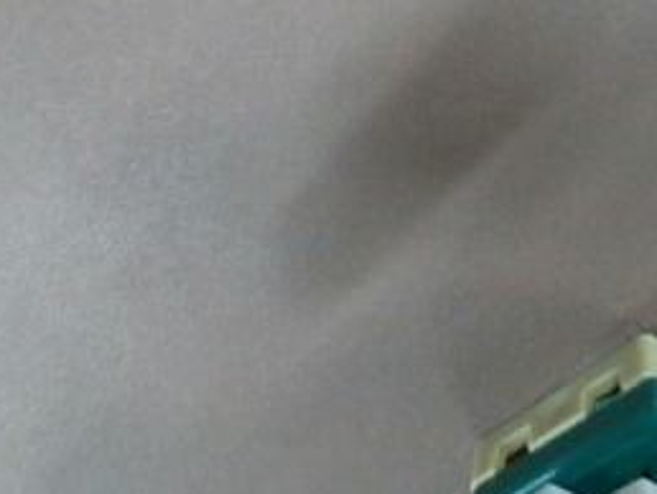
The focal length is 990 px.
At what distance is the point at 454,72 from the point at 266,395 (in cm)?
8.3

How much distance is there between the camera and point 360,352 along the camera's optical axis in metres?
0.21

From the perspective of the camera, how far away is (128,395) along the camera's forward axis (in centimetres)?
22.7

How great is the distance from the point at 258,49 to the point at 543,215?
0.06 m

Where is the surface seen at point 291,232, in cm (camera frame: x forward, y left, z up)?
(20.1, 0.8, 0.3)

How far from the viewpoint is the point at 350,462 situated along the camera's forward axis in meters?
0.22

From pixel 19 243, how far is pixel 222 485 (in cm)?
7.2

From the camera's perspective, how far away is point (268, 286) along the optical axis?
0.681 feet

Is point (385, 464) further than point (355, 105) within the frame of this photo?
Yes

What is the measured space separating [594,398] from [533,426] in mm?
13

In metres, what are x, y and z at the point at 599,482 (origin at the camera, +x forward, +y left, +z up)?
(0.177, -0.048, -0.041)

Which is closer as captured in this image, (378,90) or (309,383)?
(378,90)

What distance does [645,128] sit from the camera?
0.18 metres

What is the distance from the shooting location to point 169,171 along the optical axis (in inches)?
7.97

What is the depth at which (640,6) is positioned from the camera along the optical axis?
0.17 m

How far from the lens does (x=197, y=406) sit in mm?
224

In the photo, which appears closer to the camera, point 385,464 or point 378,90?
point 378,90

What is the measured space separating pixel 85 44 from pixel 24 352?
77 millimetres

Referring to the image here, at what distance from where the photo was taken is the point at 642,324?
0.19m

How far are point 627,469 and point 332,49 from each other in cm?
9.2

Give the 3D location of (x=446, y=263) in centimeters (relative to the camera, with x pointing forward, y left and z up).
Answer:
(19.6, -2.3, -0.3)
